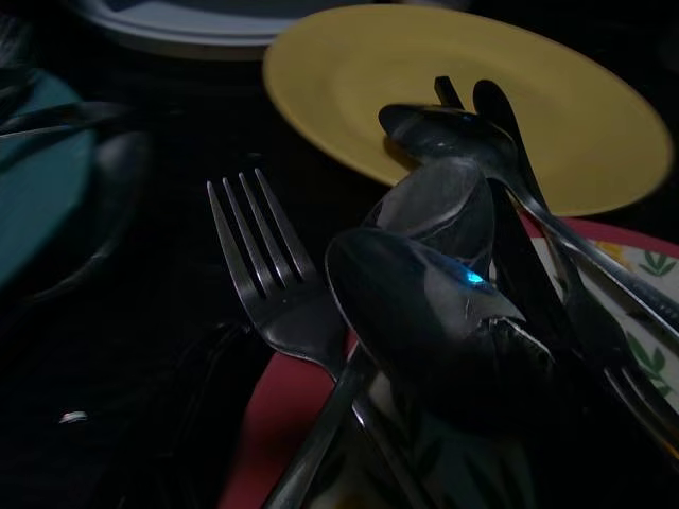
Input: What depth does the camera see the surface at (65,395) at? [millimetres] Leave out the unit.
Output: 123
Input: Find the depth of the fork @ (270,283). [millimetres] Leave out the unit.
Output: 134
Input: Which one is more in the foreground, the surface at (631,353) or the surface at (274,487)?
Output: surface at (274,487)
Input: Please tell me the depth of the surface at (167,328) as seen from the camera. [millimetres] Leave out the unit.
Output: 140
